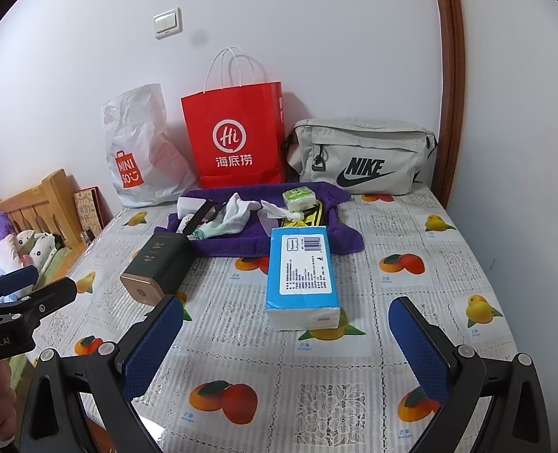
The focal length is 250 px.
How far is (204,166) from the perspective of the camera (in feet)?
2.016

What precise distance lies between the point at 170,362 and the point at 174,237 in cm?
21.0

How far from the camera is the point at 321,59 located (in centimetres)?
53.2

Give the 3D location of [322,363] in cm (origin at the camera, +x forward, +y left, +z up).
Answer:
(26.1, -5.1, -16.6)

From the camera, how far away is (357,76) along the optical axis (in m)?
0.548

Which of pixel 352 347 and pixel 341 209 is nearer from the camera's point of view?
pixel 352 347

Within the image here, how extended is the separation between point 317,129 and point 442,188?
18.05 inches

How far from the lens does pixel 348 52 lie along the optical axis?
51.1 cm

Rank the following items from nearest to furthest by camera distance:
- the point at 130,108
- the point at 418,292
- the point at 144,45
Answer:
the point at 418,292 → the point at 130,108 → the point at 144,45

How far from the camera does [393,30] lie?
0.449 meters

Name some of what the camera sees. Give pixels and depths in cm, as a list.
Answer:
- blue tissue pack (302, 275): 31.1 cm
- dark green box (158, 271): 33.4 cm
- purple towel (250, 241): 41.6 cm
- green tissue pack (300, 198): 44.9 cm

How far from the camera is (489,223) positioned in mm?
450

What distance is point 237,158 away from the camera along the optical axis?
1.919ft

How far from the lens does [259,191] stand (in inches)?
22.98

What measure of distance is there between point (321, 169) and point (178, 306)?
511 millimetres

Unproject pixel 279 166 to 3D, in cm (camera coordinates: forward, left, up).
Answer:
(59.7, -0.2, 14.8)

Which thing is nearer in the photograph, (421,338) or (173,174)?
(421,338)

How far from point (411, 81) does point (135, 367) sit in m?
0.775
